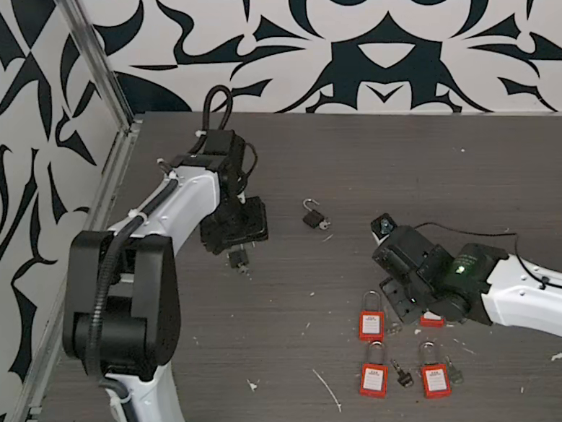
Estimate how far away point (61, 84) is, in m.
1.05
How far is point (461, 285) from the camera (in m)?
0.59
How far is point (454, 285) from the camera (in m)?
0.60
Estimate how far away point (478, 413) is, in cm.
83.7
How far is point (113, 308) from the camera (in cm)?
51.7
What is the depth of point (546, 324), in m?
0.55
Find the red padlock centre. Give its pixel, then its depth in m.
(437, 382), 0.847 m
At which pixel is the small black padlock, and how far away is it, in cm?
(314, 217), 106.5 cm
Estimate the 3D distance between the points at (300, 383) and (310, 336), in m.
0.08
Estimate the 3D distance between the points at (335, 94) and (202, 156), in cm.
55.9
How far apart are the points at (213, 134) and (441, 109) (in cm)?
63.3
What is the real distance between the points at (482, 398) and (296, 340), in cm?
31.1
